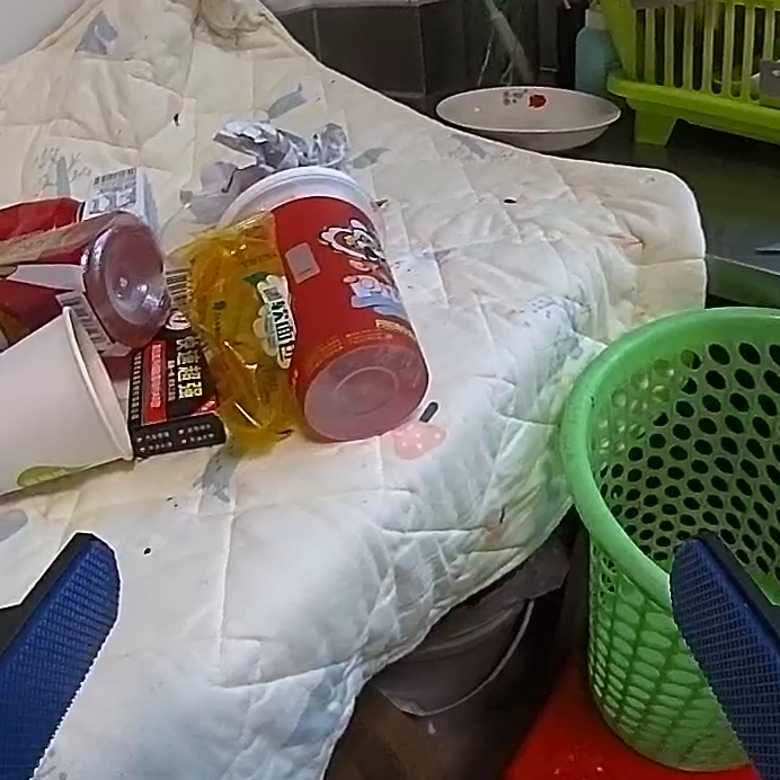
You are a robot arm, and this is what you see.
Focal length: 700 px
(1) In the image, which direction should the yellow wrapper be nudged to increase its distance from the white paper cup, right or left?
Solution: Right
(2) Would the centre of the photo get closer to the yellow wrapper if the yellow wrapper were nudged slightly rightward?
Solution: Yes
